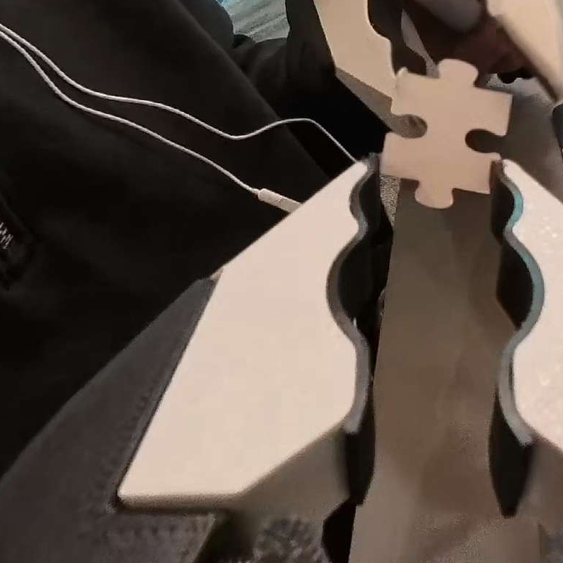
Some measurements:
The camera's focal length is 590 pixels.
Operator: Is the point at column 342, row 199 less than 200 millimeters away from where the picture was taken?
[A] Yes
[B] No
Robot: A
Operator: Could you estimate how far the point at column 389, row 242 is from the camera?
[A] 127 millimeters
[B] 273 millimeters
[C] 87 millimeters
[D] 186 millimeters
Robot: B
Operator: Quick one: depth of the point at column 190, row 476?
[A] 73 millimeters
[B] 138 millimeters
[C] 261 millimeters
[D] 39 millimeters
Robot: A
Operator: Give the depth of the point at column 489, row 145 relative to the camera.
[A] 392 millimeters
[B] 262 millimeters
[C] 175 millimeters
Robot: B
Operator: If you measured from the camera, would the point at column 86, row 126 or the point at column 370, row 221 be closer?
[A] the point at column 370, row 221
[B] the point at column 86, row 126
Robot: A
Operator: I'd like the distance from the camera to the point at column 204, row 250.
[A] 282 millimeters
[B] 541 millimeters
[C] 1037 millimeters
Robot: A
